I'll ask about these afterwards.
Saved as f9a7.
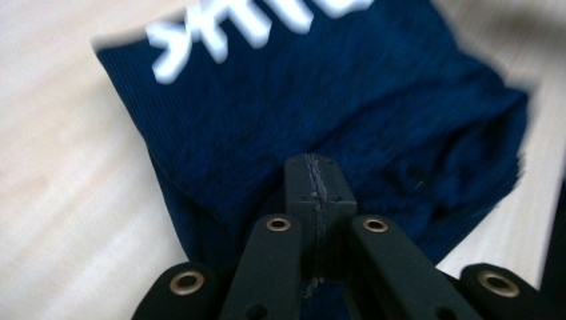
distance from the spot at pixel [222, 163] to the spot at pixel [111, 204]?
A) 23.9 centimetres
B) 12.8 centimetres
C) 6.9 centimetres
C) 6.9 centimetres
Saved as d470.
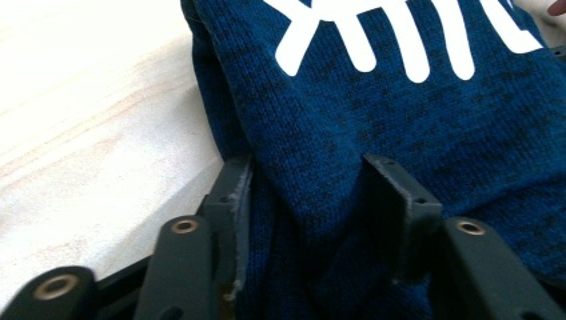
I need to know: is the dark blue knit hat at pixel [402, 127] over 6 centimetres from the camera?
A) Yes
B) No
A) Yes
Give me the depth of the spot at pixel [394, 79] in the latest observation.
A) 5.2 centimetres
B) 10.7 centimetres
B) 10.7 centimetres
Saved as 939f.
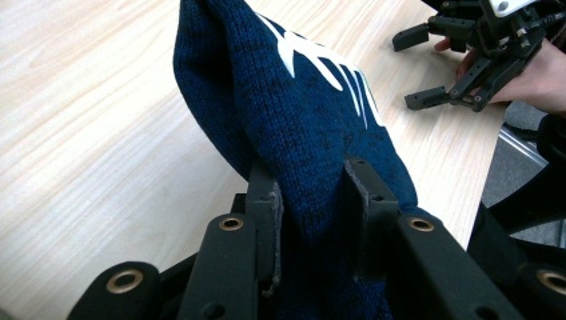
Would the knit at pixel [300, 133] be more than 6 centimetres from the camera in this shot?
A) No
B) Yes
B) Yes
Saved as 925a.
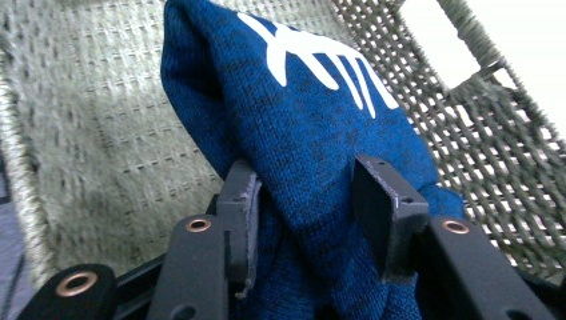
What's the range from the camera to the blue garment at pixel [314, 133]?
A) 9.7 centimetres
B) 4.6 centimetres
A) 9.7 centimetres
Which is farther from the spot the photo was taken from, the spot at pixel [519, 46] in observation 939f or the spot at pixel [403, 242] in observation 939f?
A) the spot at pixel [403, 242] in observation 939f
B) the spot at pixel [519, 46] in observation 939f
B) the spot at pixel [519, 46] in observation 939f
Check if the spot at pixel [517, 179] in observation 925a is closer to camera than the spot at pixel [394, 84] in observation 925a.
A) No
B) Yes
B) Yes
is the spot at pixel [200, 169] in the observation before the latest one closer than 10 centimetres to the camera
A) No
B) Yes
A) No
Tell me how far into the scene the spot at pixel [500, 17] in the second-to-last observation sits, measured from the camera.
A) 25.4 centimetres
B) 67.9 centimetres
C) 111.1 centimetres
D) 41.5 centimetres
A) 25.4 centimetres
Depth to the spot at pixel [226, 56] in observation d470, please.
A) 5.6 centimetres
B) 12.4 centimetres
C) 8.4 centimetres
C) 8.4 centimetres
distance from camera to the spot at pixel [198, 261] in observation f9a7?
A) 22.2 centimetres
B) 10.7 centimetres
B) 10.7 centimetres
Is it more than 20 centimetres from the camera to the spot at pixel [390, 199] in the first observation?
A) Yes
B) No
B) No
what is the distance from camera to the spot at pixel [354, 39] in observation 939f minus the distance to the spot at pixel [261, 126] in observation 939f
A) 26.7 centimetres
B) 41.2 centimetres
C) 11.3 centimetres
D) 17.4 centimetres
A) 26.7 centimetres
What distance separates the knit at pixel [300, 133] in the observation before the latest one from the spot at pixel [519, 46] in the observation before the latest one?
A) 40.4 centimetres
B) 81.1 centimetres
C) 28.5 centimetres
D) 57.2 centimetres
C) 28.5 centimetres
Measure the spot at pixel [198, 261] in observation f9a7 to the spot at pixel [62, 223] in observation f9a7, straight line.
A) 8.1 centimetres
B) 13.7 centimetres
A) 8.1 centimetres
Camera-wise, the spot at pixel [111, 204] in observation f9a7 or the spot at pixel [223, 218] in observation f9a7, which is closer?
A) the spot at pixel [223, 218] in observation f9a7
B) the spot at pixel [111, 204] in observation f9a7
A) the spot at pixel [223, 218] in observation f9a7
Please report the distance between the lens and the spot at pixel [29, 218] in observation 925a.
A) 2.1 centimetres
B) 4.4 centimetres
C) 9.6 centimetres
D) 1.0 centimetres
C) 9.6 centimetres
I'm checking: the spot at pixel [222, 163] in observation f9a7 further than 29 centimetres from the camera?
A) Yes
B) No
B) No
